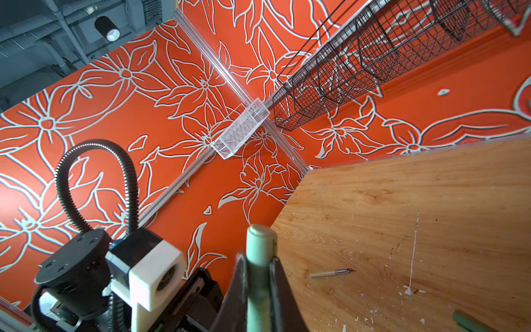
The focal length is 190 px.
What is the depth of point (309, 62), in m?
0.562
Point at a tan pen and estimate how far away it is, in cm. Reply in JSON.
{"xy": [341, 271], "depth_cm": 44.9}
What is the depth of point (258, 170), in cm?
91.7
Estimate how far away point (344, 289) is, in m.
0.420
